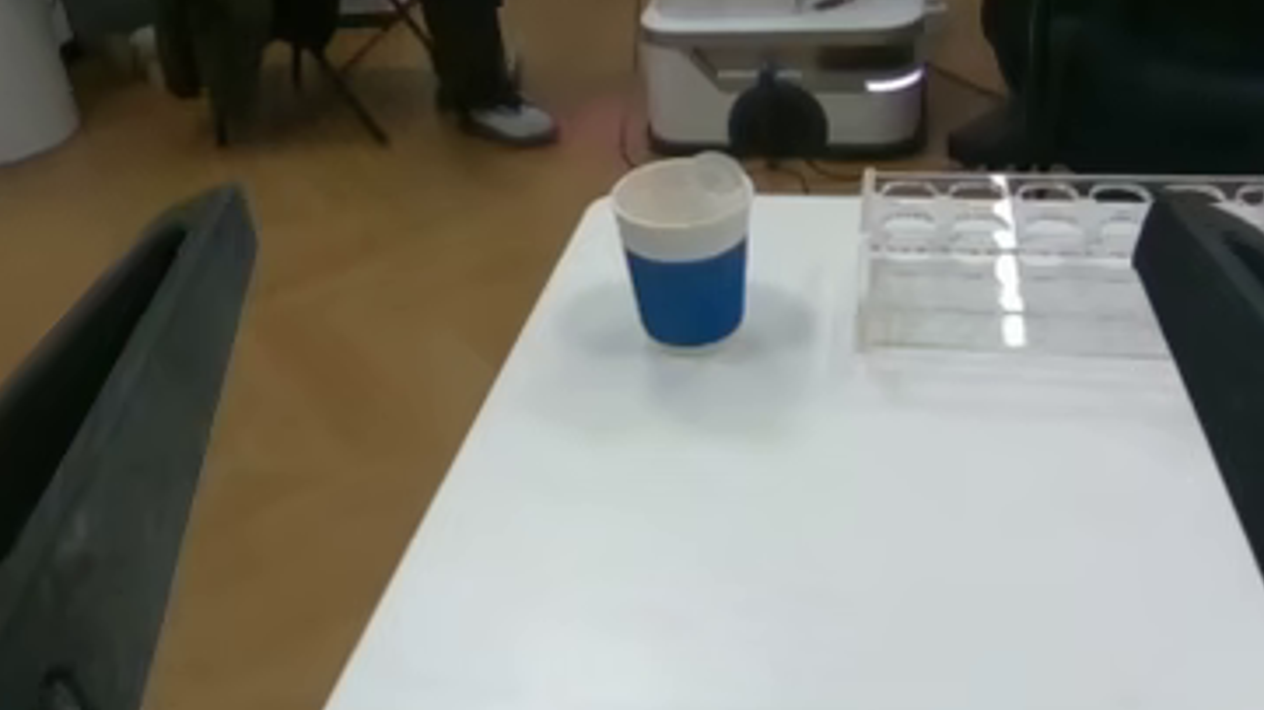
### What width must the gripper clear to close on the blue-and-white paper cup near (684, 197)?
6.3 centimeters

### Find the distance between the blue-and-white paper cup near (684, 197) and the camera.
64.0 centimeters

